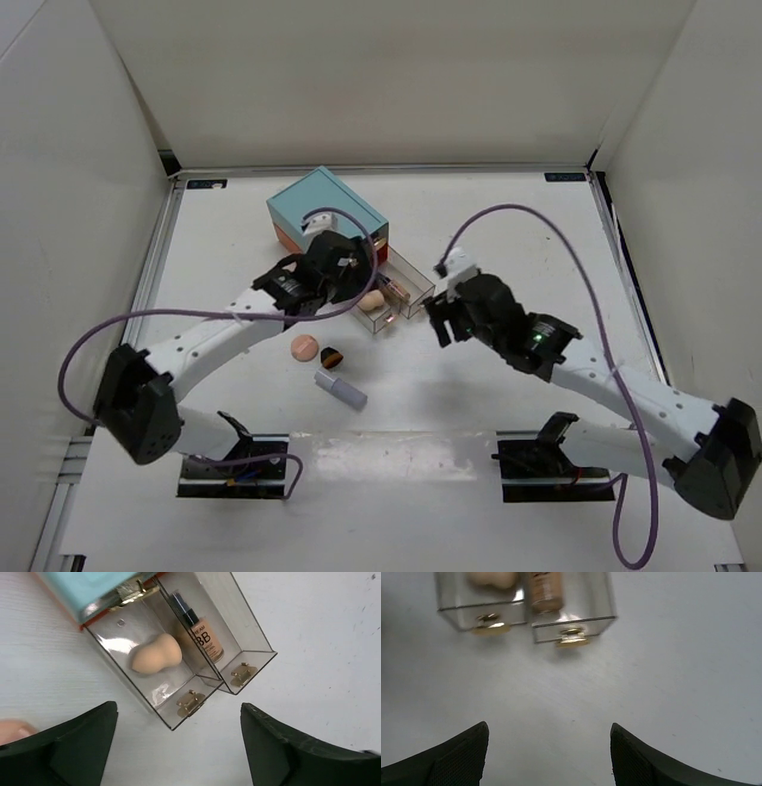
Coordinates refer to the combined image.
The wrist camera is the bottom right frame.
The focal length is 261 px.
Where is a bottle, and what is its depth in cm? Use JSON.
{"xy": [544, 582], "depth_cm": 26.5}
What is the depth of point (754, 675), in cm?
31.8
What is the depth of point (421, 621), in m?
0.292
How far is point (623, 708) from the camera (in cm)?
30.4
